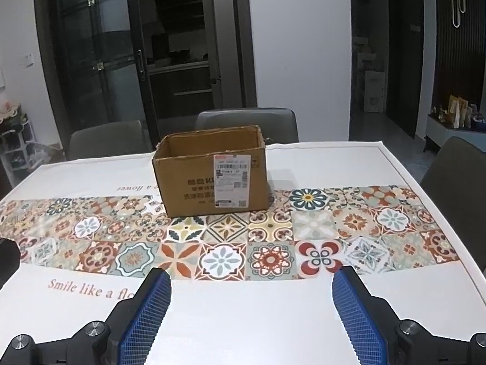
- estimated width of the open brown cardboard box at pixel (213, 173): 9 inches.
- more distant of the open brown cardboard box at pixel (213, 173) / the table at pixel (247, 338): The open brown cardboard box.
